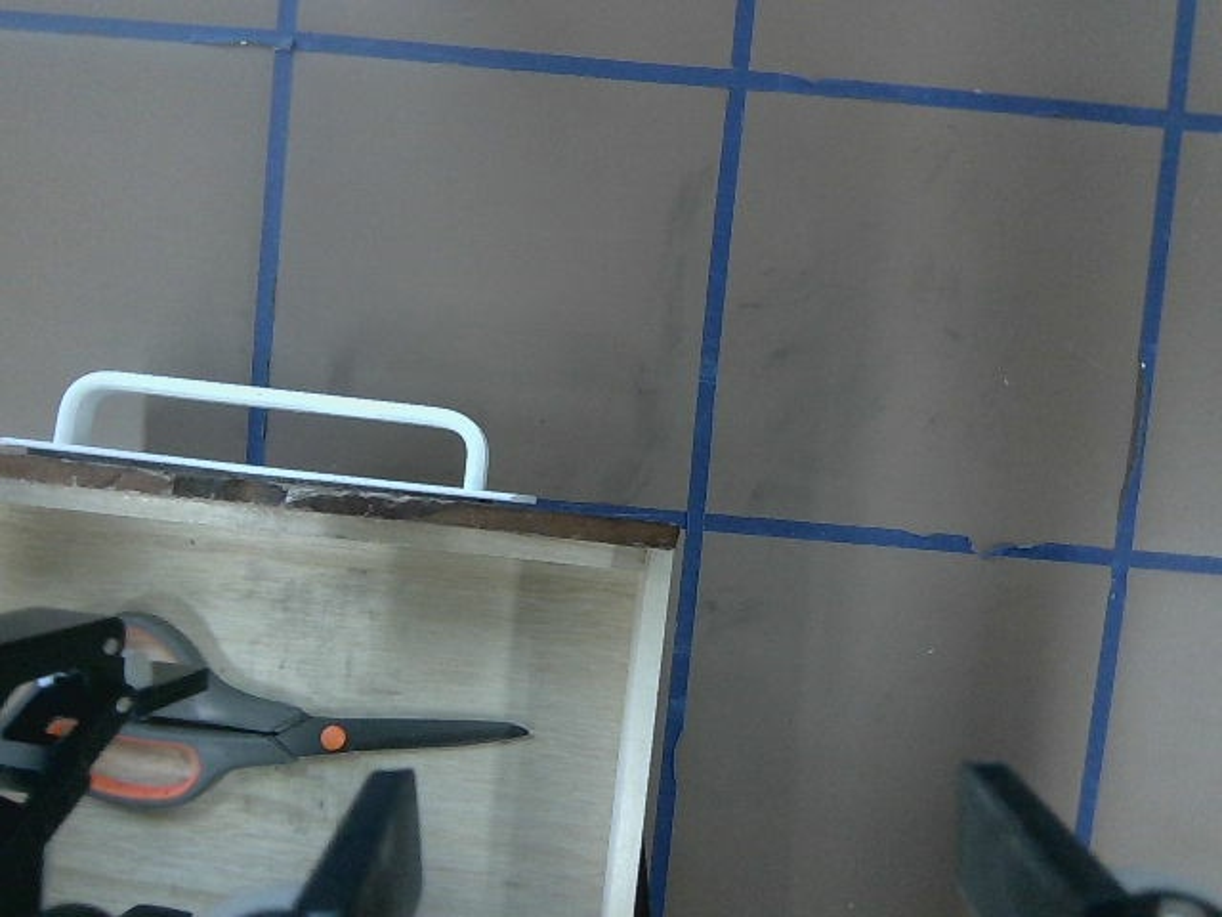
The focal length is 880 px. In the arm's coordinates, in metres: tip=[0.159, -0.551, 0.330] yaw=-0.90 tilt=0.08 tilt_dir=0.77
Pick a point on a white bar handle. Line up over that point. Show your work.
White bar handle: at (79, 405)
Going straight down, the gripper lands at: (652, 605)
Offset right in the picture ≈ -0.222 m
Offset up in the picture ≈ 0.079 m
Picture right, in the arm's axes = (cos(yaw), sin(yaw)) = (cos(-0.90), sin(-0.90)) = (0.622, -0.783)
Picture up, in the arm's axes = (-sin(yaw), cos(yaw)) = (0.783, 0.622)
Move = offset right · picture right + offset up · picture up = -0.222 · (0.622, -0.783) + 0.079 · (0.783, 0.622) = (-0.076, 0.223) m
Goal = tip + move = (0.159, -0.551) + (-0.076, 0.223) = (0.083, -0.328) m
Length of the move = √((-0.076)² + 0.223²) = 0.236 m
Lined up before moving (within 0.02 m)? 0.236 ≥ 0.02, so no
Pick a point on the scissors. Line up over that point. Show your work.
Scissors: at (167, 755)
Going straight down, the gripper lands at: (652, 605)
Offset right in the picture ≈ -0.204 m
Offset up in the picture ≈ -0.067 m
Picture right, in the arm's axes = (cos(yaw), sin(yaw)) = (cos(-0.90), sin(-0.90)) = (0.622, -0.783)
Picture up, in the arm's axes = (-sin(yaw), cos(yaw)) = (0.783, 0.622)
Move = offset right · picture right + offset up · picture up = -0.204 · (0.622, -0.783) + (-0.067) · (0.783, 0.622) = (-0.179, 0.118) m
Goal = tip + move = (0.159, -0.551) + (-0.179, 0.118) = (-0.020, -0.433) m
Length of the move = √((-0.179)² + 0.118²) = 0.214 m
Lined up before moving (within 0.02 m)? 0.214 ≥ 0.02, so no
